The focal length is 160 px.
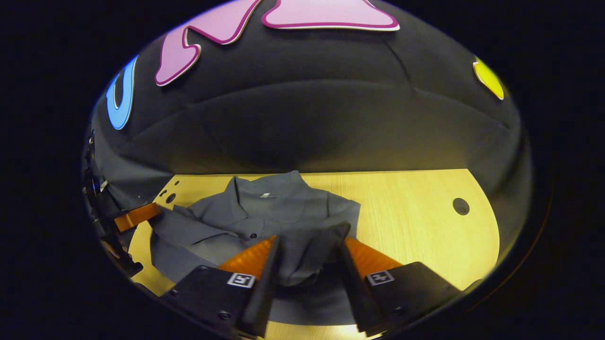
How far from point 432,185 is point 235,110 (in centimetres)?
45.7

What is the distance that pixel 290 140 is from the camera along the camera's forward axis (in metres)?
0.267

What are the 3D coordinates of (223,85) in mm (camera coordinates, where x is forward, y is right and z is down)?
(159, -115, -144)

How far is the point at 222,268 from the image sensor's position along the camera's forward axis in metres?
0.072

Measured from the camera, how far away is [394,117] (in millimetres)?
195

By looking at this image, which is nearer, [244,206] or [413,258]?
[413,258]

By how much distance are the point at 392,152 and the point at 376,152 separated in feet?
0.122

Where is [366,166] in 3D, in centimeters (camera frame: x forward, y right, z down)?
(32.9, 14.5, -2.0)

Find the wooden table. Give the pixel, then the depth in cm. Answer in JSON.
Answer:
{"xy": [415, 213], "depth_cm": 23.0}

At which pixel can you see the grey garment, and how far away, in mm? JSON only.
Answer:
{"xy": [265, 222], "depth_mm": 271}

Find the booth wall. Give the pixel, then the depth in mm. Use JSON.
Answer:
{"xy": [302, 127], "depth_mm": 238}

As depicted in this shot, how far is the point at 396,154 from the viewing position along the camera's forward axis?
27.8 centimetres

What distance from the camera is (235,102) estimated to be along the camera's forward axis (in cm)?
19.0

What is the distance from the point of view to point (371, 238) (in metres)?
0.216

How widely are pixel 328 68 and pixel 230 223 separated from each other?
0.348m

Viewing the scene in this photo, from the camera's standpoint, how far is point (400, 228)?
215mm

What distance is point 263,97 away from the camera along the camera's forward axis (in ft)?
0.611

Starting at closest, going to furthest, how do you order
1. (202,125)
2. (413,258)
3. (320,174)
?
(413,258) < (202,125) < (320,174)

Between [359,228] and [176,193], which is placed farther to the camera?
[176,193]

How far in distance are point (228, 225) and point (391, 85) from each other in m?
0.398
